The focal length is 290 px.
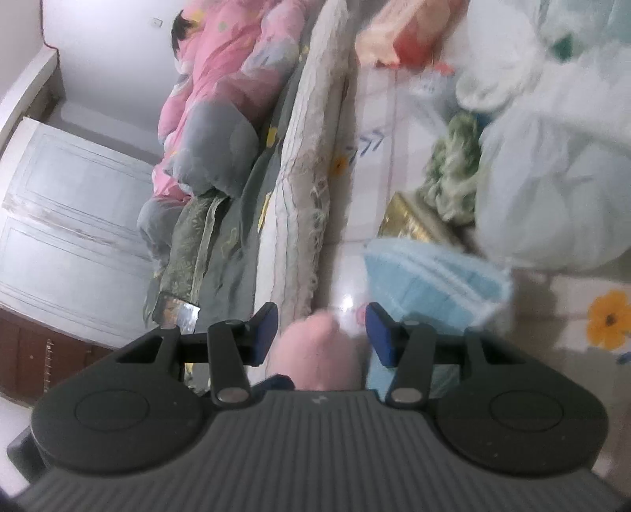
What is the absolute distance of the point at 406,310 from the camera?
0.175 meters

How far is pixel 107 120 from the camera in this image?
277.4cm

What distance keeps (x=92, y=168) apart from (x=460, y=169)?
322.6cm

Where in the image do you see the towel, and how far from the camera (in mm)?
[434, 276], 168 mm

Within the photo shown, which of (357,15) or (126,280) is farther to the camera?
(126,280)

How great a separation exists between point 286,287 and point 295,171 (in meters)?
0.136

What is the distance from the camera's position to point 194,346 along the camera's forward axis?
80mm

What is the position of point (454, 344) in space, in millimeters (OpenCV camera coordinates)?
(39, 31, 78)

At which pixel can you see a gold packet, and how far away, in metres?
(410, 221), 0.221 metres

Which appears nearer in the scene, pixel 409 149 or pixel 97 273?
pixel 409 149

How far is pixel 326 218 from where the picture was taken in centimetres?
33.7

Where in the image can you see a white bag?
[552,189]

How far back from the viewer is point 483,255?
19.9cm

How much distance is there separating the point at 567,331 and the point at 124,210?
3.189 metres

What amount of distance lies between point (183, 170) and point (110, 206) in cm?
261.7

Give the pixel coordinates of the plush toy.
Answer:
(320,347)

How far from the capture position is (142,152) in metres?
3.059

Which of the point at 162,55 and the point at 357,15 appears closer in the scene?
the point at 357,15

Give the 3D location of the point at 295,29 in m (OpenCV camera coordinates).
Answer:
(-0.076, -0.586, 0.650)

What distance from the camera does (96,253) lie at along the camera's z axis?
2.217 metres

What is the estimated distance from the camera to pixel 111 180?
93.07 inches
